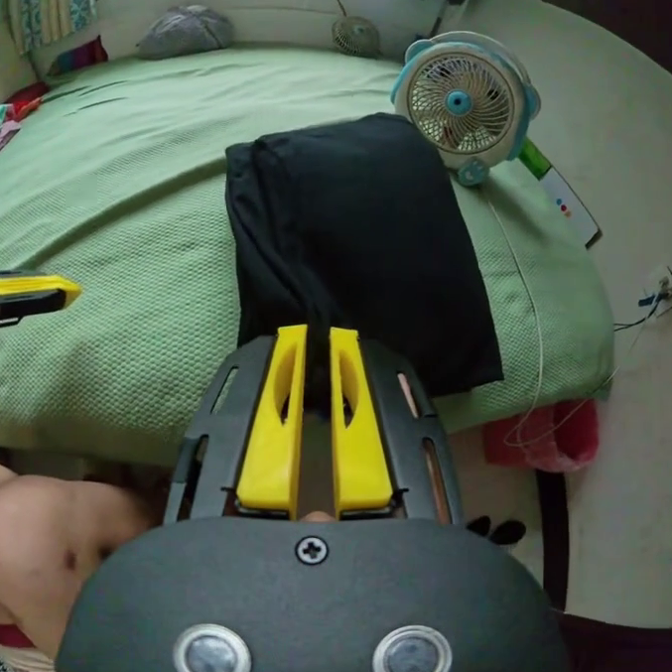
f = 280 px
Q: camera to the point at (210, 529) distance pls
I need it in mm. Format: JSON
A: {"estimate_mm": 45}
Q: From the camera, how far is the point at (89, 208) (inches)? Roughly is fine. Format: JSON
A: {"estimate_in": 12}
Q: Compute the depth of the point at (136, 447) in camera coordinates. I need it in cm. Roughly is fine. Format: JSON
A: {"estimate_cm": 25}
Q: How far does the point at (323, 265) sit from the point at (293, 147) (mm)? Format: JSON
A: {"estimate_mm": 147}
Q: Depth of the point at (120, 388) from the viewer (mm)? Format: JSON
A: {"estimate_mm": 239}
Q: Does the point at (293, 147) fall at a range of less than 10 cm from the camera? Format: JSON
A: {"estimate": false}
